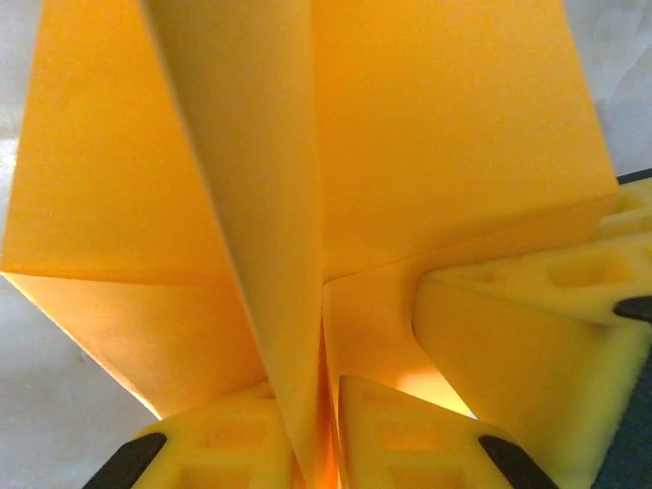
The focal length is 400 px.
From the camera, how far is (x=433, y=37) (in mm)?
83

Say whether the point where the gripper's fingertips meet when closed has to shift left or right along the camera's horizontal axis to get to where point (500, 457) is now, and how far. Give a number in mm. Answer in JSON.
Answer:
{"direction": "right", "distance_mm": 26}

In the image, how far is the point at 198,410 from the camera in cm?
7.3

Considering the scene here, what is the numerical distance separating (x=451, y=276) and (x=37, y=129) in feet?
0.261

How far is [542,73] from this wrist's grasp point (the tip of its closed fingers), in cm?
9.3

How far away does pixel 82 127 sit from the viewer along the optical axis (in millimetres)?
72

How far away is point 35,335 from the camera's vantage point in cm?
7.1

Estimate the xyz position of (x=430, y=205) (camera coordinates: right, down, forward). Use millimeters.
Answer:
(24, -9, 86)

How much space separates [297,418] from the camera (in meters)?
0.071

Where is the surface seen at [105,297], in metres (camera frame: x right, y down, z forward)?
(-0.040, 0.009, 0.075)

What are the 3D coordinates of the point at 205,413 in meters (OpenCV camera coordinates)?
(-0.020, 0.030, 0.072)

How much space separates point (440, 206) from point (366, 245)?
0.061ft

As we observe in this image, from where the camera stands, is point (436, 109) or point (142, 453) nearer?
point (142, 453)

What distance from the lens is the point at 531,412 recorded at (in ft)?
0.194

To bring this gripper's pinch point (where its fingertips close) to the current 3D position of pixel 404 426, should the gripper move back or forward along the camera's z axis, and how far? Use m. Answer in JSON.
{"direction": "back", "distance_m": 0.022}

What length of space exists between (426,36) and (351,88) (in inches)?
0.78

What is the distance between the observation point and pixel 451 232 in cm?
8.6

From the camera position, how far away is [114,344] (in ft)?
0.256

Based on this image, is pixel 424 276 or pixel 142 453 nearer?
pixel 142 453

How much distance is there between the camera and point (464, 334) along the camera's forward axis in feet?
0.240

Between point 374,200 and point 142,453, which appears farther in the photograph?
point 374,200

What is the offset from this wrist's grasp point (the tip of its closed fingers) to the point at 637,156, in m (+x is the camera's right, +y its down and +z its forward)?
(0.098, -0.063, 0.030)

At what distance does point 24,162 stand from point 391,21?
7.2cm

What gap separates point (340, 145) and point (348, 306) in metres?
0.034

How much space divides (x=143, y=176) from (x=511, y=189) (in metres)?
0.078
